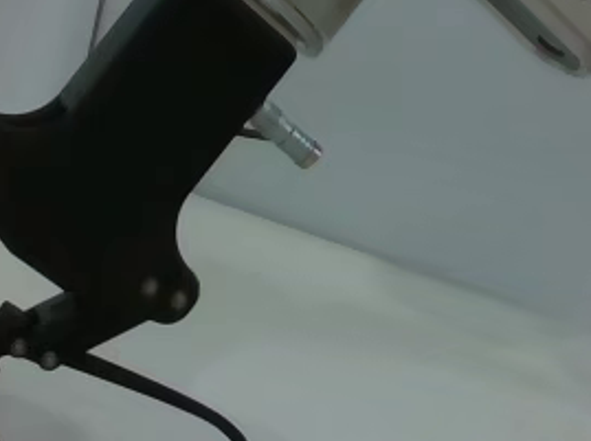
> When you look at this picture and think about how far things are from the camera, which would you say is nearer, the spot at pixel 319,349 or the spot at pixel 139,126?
the spot at pixel 139,126
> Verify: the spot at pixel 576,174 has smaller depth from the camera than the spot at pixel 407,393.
nope
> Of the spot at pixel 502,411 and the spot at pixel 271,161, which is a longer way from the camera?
the spot at pixel 271,161
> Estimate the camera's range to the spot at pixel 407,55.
856 millimetres
